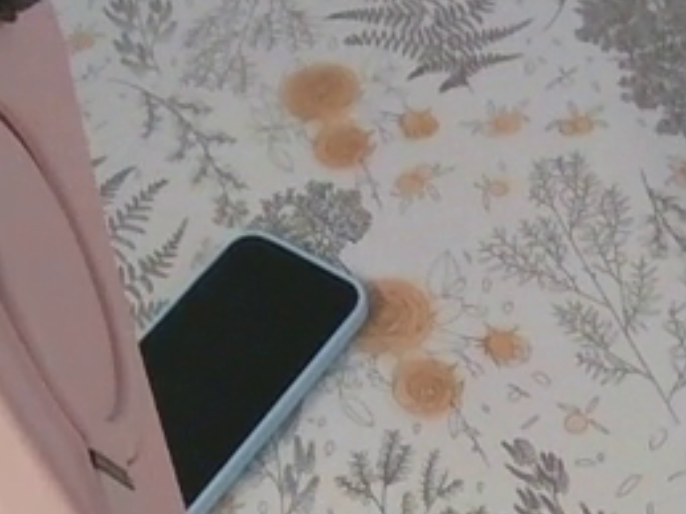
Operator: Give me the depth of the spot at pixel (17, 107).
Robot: 0.156 m
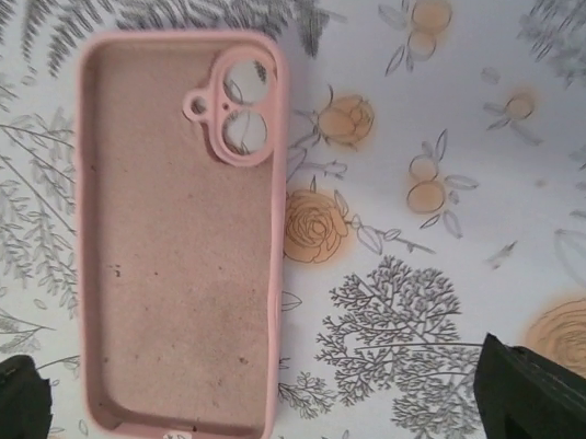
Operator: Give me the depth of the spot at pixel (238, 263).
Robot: 0.176 m
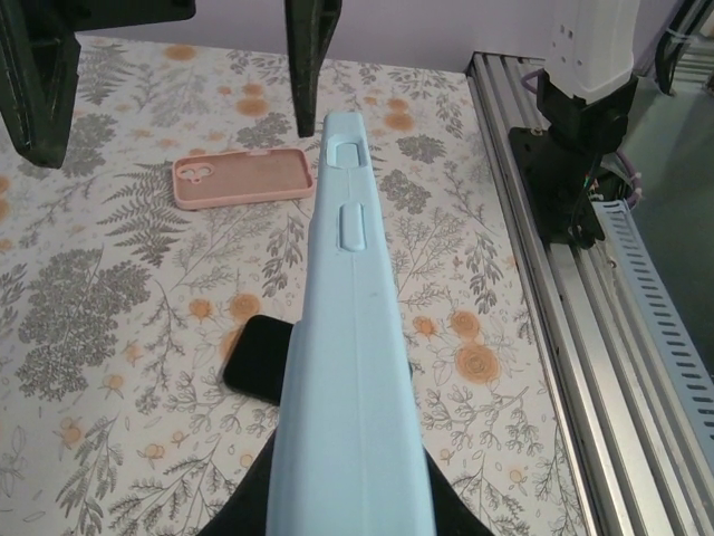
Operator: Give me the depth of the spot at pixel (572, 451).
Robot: 0.392 m
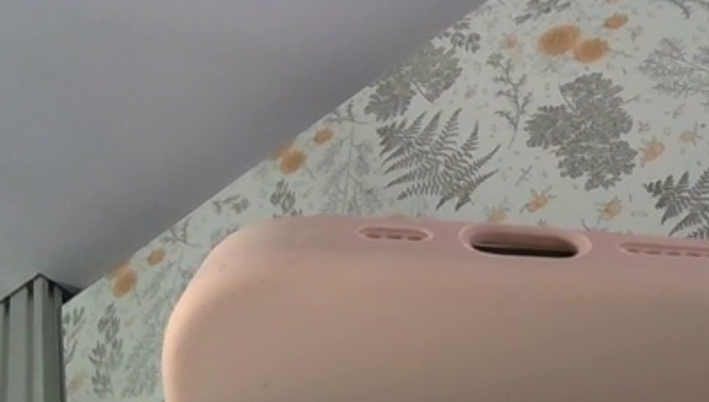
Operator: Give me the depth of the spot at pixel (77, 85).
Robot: 0.781 m
